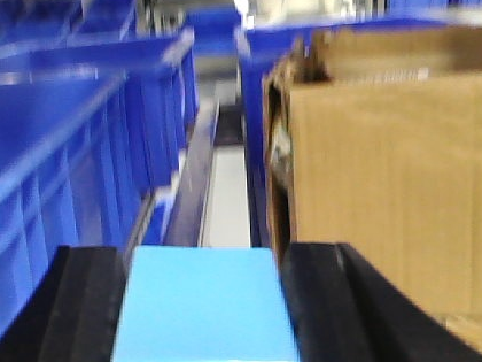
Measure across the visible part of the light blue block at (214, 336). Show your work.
True size ≈ 2.7 cm
Endpoints: (117, 336), (293, 336)
Size in the image = 293 - 117 = 176 px
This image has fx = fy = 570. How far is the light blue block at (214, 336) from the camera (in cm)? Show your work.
Distance from the camera = focal length * true size / size in the image = 570 * 2.7 / 176 = 8.7 cm
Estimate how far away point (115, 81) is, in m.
0.556
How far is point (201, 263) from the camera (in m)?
0.105
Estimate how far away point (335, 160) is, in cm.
34.7
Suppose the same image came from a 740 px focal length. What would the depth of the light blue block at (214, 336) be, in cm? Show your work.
Distance from the camera = focal length * true size / size in the image = 740 * 2.7 / 176 = 11.4 cm
